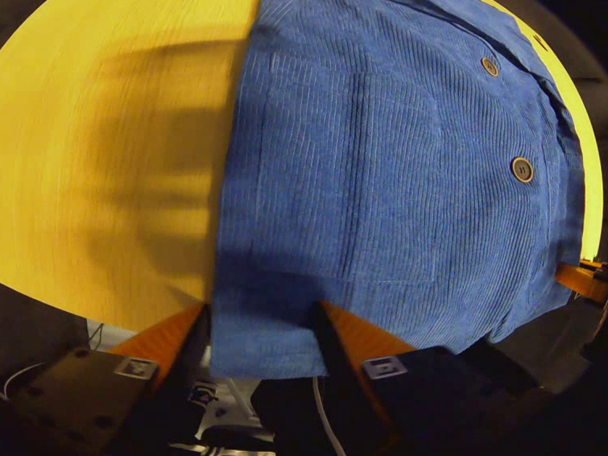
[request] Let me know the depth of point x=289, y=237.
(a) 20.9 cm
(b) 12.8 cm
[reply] b
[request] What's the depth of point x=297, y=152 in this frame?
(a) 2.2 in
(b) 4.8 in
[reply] b
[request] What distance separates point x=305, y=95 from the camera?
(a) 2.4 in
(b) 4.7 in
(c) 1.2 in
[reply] b
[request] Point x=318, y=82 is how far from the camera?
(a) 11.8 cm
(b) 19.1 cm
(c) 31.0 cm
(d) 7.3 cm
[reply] a
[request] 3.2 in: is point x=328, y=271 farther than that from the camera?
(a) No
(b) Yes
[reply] b
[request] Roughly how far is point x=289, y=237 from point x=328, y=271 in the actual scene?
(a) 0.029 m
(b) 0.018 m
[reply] a
